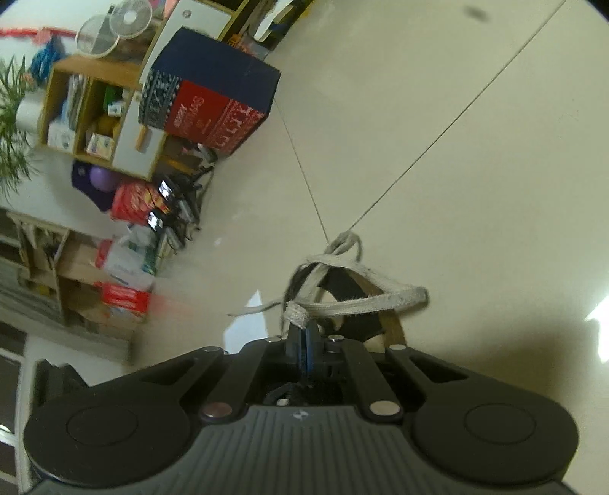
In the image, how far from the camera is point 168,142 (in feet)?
3.42

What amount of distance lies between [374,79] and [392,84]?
4.2 centimetres

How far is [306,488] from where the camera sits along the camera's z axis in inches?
1.36

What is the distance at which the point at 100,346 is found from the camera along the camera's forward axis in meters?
1.91

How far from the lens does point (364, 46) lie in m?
0.34

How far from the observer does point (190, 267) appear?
799mm

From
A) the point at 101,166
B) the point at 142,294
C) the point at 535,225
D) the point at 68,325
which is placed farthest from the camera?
the point at 68,325

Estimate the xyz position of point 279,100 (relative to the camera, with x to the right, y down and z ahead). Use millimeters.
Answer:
(-44, -352, 564)

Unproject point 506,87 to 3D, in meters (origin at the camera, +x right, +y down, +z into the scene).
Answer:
(0.168, -0.138, 0.152)

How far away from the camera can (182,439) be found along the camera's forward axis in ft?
0.14

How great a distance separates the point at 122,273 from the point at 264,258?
4.836 ft

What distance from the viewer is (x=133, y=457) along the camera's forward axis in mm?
36

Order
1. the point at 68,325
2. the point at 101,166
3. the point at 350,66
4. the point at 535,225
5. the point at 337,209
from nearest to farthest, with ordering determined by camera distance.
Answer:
1. the point at 535,225
2. the point at 337,209
3. the point at 350,66
4. the point at 101,166
5. the point at 68,325

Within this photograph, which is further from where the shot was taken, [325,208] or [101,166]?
[101,166]

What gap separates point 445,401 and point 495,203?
0.523 ft

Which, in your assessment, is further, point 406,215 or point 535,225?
point 406,215

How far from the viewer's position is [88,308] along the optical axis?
1837mm

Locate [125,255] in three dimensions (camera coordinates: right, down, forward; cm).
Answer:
(-104.4, -1.7, 147.7)

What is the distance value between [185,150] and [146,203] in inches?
13.84

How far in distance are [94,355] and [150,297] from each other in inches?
45.62

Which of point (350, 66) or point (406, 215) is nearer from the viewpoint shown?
point (406, 215)

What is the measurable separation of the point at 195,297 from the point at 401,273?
0.57m

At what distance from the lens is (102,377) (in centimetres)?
188.7
